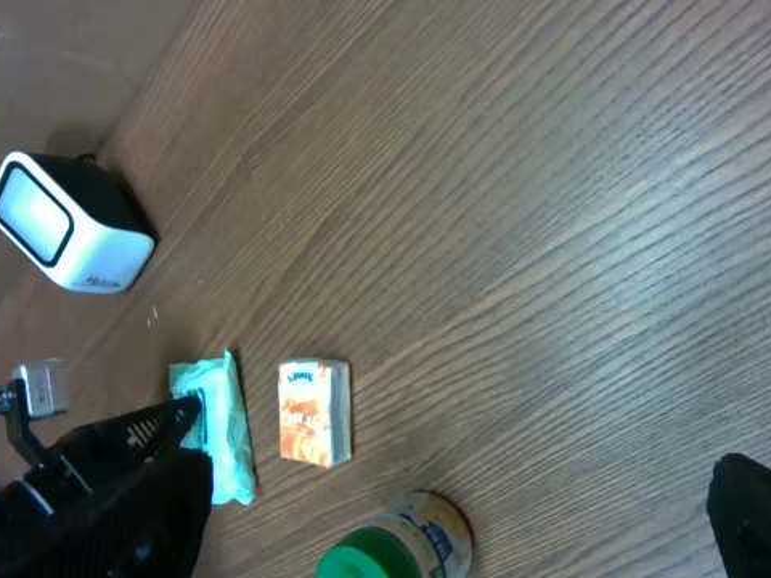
<question>robot gripper, reach the jar at (412, 545): which vertical image direction?</question>
<answer>Down</answer>
<question>Work out the camera-relative left/right, up/down and forward/back move that takes the orange packet at (315, 435) to the spot where the jar at (412, 545) is. Answer in cm.</question>
<answer>Right: 7.8 cm / down: 4.4 cm / back: 7.4 cm</answer>
